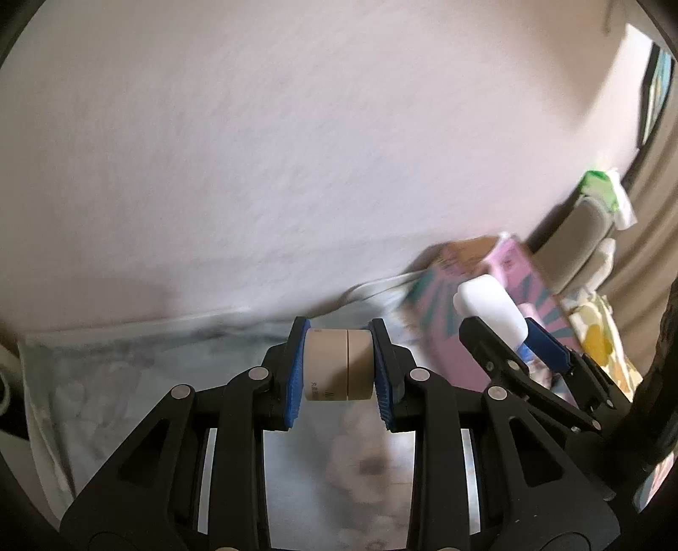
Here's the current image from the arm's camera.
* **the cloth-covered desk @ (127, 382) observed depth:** 0.18 m
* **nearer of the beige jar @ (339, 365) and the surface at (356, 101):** the beige jar @ (339, 365)
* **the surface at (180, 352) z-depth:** 0.22 m
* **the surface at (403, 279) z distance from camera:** 0.31 m
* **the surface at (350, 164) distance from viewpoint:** 0.15 m
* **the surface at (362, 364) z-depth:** 0.10 m
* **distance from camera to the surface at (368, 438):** 0.22 m
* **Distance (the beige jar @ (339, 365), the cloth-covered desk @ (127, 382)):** 0.23 m
